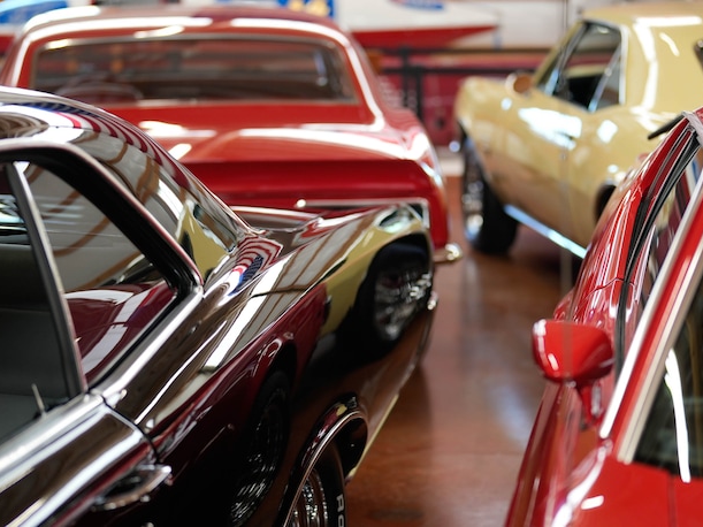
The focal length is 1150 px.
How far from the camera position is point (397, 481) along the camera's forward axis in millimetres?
3569

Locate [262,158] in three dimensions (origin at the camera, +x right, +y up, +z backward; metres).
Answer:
(-0.30, 0.36, -3.96)

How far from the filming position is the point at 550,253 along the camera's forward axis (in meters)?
6.65

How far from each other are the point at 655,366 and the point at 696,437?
12 cm

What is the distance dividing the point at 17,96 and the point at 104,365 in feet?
1.68

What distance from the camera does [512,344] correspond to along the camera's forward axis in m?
4.96

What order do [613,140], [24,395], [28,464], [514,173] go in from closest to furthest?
[28,464]
[24,395]
[613,140]
[514,173]

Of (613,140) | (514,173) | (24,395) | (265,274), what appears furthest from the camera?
(514,173)

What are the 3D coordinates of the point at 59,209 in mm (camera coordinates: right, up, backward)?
(-629, 115, -2489)

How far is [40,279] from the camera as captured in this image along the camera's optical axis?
1.81 m

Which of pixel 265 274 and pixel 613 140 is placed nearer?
pixel 265 274

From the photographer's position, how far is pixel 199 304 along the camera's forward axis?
6.66 ft

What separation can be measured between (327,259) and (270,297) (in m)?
0.34

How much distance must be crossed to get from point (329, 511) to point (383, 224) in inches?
34.1

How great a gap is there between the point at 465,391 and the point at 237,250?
2245mm

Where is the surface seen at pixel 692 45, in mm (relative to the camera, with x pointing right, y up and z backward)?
(1338, 857, -4527)

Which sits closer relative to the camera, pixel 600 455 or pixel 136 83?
pixel 600 455

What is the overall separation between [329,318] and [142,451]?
810 mm

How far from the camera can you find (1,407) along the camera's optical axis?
1.78 metres

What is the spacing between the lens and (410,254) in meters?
3.12

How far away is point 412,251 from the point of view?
10.3 ft

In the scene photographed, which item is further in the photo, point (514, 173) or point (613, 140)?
point (514, 173)

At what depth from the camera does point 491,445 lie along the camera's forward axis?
3.85 meters
